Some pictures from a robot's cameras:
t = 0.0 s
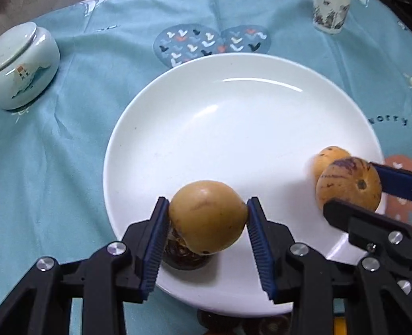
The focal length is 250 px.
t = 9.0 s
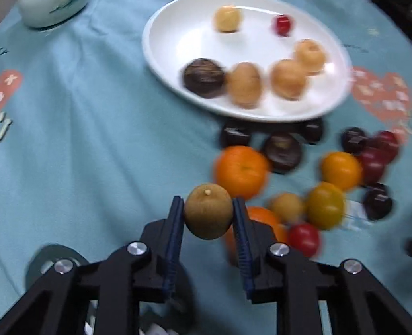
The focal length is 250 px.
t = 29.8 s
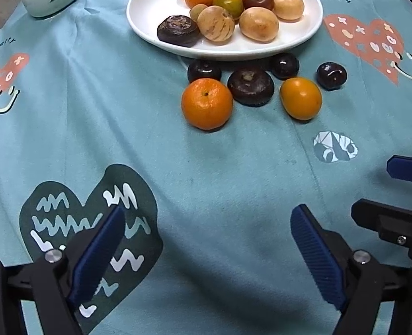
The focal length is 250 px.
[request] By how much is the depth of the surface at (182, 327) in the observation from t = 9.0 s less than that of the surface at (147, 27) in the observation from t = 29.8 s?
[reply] 10.1 centimetres
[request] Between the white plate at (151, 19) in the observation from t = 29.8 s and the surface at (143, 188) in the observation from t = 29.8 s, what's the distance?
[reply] roughly 22.6 centimetres
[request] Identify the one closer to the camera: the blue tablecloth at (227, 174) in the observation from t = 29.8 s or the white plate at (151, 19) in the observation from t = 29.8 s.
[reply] the blue tablecloth
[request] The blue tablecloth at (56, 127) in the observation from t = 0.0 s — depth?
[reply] roughly 25.3 centimetres
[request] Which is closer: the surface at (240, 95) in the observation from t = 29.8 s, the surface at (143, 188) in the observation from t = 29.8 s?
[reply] the surface at (143, 188) in the observation from t = 29.8 s
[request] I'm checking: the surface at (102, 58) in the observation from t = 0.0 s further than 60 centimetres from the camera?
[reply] no
